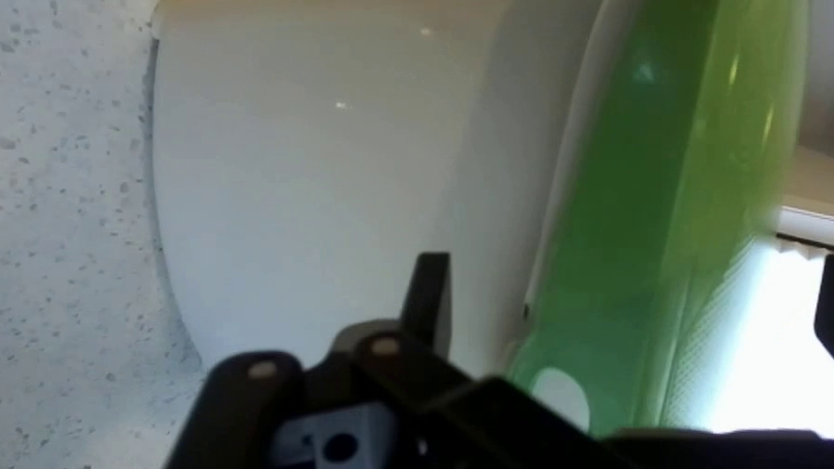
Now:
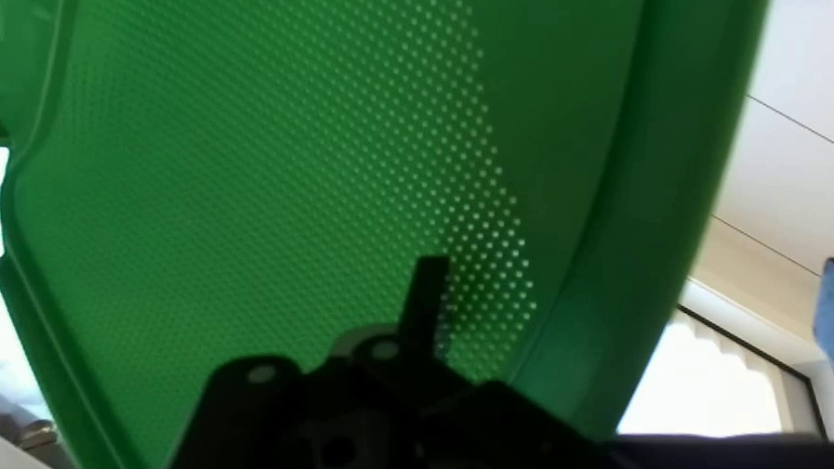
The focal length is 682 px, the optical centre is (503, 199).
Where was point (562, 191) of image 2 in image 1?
out of view
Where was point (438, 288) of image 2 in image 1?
on the gripper
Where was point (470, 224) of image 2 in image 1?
out of view
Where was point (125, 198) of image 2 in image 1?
out of view
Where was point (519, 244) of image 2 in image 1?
out of view
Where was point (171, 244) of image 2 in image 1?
out of view
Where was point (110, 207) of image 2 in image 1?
out of view
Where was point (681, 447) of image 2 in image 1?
on the gripper
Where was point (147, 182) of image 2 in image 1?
out of view
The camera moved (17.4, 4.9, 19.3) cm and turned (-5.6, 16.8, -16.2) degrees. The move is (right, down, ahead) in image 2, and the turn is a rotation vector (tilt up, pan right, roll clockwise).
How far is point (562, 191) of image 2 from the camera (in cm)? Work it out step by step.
In image 1: out of view, so can't triangulate
Depth by eye ≈ 14.3 cm
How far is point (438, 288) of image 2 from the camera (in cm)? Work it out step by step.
In image 1: it moves with the camera, so can't triangulate
Depth by eye ≈ 13.8 cm
